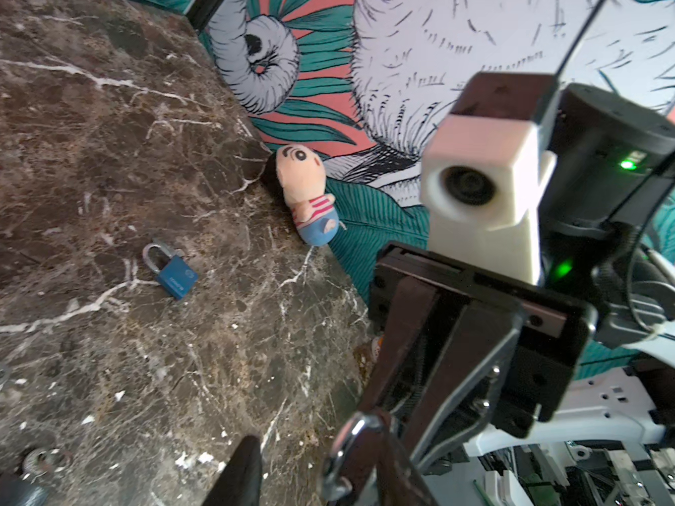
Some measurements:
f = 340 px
Operator: how far do I still have to push forward to be even with the small blue lock at x=174, y=276
Robot: 263 mm
Operator: Which way should I jog the tool to line it up with the small blue lock at x=174, y=276, left or right?
Robot: left
